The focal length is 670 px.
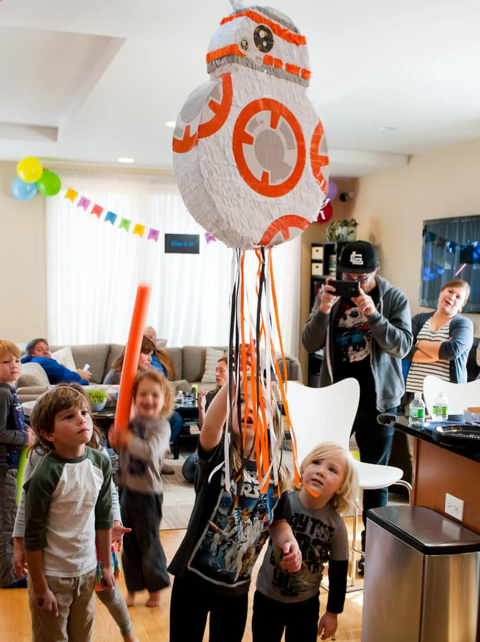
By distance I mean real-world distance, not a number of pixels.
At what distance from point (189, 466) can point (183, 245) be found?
3.48m

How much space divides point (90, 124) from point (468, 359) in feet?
11.2

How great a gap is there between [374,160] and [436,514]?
4.66 m

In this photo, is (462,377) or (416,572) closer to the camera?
(416,572)

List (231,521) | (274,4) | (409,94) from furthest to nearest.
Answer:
(409,94)
(274,4)
(231,521)

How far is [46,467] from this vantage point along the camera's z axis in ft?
5.80

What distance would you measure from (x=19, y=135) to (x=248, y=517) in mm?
5232

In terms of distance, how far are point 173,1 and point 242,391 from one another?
209 cm

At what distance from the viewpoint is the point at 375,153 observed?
6.31 m

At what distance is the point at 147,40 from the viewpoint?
314 cm

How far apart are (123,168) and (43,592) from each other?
6.09 metres

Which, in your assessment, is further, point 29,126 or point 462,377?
point 29,126

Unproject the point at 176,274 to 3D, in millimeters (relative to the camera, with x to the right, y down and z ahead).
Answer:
(-703, -512, 7492)

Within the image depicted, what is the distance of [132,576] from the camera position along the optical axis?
2.75m

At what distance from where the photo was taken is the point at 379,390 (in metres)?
2.88

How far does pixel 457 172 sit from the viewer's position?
563cm

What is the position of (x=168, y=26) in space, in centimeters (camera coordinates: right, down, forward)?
(-31, -128, 296)

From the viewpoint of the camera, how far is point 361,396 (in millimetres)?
2937

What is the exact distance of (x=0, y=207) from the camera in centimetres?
707

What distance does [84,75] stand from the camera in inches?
178

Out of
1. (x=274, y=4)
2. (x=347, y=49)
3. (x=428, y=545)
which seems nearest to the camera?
(x=428, y=545)

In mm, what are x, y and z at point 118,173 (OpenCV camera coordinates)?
(-1302, -1579, 7315)
